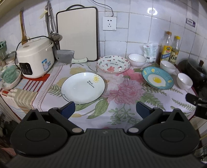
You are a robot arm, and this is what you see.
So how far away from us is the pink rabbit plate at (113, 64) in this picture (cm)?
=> It's 61.2 cm away.
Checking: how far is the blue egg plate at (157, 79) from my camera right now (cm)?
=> Roughly 49.5 cm.
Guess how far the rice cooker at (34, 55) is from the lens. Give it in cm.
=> I'd say 41.7 cm.
